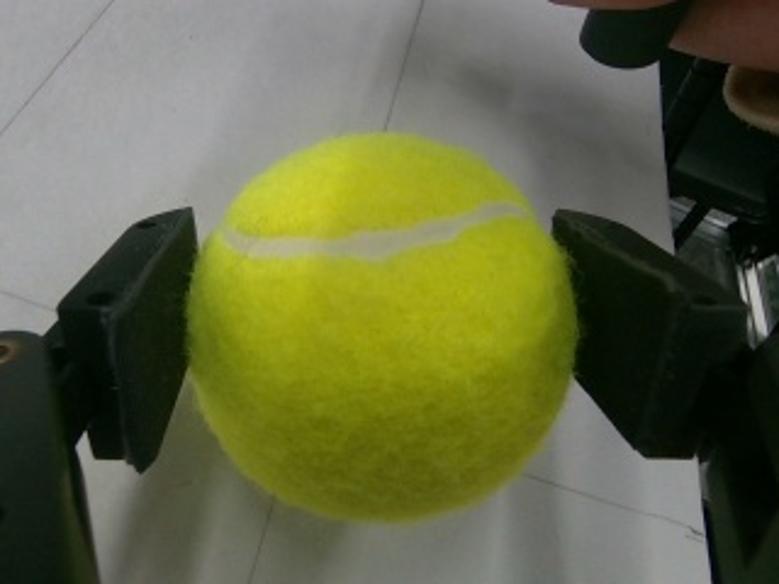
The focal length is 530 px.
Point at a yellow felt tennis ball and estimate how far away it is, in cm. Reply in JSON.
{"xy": [383, 327], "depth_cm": 5.7}
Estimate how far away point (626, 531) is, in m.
0.126
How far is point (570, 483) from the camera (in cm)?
12.9
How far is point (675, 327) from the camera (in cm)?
7.0
